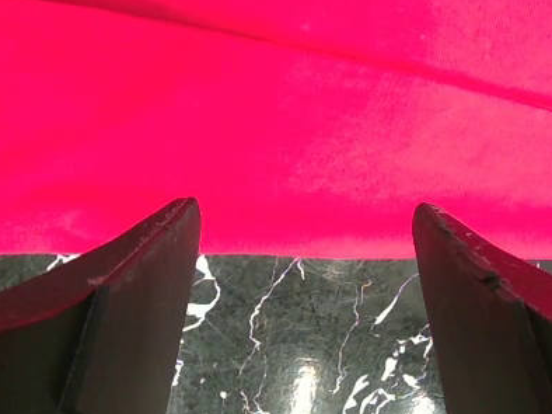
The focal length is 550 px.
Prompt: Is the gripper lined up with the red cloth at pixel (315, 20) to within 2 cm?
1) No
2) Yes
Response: 2

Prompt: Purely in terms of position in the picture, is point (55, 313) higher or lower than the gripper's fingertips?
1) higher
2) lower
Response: 2

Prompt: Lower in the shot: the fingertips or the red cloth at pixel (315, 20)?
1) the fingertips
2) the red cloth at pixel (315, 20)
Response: 1

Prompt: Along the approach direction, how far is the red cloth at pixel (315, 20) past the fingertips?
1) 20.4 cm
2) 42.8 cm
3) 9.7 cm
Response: 3

